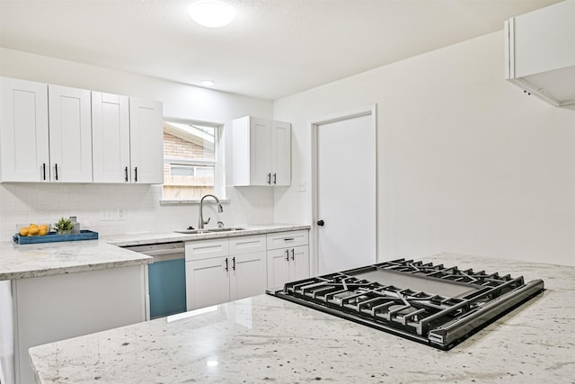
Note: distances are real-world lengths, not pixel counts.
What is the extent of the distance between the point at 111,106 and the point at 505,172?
3.14m

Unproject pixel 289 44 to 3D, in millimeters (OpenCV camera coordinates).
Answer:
(18, -1165, 2910)

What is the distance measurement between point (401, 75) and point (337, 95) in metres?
0.77

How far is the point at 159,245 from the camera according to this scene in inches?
118

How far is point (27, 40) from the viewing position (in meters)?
2.78

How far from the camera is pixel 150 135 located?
336 centimetres

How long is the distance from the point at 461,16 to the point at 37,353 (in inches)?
111

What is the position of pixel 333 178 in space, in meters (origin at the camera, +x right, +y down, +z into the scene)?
(0.50, -0.15, 4.02)

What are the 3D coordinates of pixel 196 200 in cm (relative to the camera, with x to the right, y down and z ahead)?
(-98, 10, 395)

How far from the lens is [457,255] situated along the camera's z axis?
95.1 inches

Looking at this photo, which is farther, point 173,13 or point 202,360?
point 173,13

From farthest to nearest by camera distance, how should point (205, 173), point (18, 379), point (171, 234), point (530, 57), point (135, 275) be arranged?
point (205, 173)
point (171, 234)
point (135, 275)
point (18, 379)
point (530, 57)

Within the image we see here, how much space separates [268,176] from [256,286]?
4.18 feet

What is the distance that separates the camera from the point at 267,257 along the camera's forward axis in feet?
12.2

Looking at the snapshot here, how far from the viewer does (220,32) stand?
2.67 meters

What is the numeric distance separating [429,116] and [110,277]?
8.68 feet

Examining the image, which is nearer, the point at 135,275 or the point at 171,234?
the point at 135,275

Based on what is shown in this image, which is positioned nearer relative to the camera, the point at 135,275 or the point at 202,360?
the point at 202,360

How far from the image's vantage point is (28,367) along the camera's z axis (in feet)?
5.79

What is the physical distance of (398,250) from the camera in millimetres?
3299

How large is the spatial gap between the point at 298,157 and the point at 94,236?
7.58 feet

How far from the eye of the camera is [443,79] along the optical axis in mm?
2988

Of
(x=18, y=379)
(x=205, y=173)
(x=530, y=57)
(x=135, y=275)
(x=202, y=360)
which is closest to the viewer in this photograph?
(x=202, y=360)
